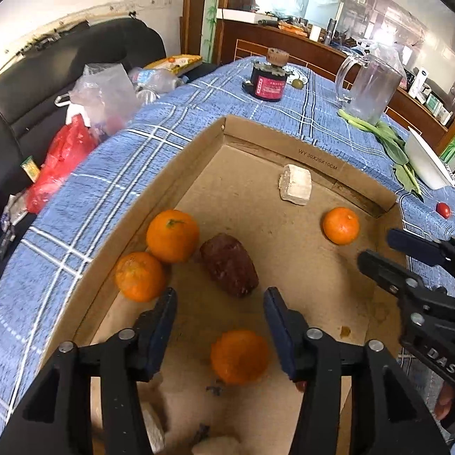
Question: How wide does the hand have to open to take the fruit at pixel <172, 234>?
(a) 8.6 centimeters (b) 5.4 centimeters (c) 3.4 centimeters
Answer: (c)

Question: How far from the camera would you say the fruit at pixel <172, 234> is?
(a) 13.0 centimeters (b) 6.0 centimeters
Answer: (a)

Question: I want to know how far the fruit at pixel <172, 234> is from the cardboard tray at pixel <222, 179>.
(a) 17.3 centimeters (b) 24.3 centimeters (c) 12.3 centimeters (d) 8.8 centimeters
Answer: (d)

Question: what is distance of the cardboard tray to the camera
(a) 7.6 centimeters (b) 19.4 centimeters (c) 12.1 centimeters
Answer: (b)

